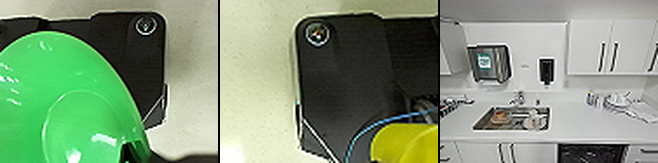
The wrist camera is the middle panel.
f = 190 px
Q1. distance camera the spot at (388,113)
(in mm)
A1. ~415 mm

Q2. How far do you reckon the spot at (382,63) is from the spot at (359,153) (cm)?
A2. ~21.3 cm

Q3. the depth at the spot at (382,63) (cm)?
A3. ~44.8 cm

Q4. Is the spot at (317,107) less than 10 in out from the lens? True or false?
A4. false

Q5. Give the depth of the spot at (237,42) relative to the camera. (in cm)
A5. ~74.4 cm

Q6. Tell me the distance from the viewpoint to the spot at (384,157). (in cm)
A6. ~15.6 cm

